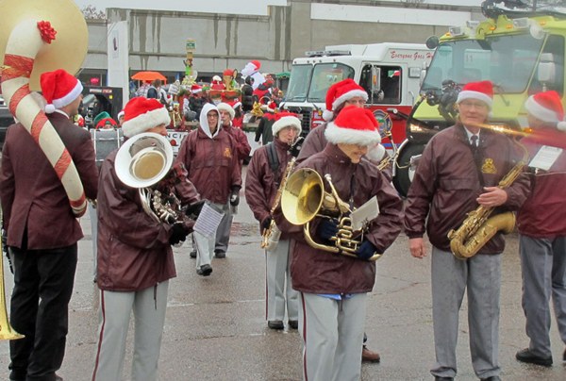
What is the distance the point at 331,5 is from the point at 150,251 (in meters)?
32.3

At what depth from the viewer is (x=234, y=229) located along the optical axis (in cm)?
1291

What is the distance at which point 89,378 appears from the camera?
600 cm

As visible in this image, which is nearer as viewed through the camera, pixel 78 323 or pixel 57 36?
pixel 57 36

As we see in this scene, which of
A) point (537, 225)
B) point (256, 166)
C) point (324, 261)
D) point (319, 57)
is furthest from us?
point (319, 57)

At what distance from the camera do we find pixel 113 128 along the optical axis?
9156 mm

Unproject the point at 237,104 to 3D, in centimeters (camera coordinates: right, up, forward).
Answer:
(-101, 190, 1933)

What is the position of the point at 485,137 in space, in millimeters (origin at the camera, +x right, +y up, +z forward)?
(1343, 354, 5824)

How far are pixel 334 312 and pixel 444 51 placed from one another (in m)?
10.1

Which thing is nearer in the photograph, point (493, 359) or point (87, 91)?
point (493, 359)

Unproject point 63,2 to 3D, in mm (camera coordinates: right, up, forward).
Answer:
(-1493, 1281, 5973)

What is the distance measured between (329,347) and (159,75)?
82.0 ft

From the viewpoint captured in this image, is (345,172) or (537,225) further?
(537,225)

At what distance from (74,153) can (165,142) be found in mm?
745

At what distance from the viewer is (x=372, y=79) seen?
18641 millimetres

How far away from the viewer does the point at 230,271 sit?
32.0 ft

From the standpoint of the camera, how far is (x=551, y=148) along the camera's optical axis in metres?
6.20

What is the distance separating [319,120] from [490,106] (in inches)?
508

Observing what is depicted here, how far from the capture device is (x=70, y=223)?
5.59m

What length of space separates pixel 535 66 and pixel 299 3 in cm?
2527

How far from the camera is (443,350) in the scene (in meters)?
5.86

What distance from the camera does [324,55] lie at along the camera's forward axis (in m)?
20.1

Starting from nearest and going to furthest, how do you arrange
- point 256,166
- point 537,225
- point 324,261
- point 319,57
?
point 324,261
point 537,225
point 256,166
point 319,57
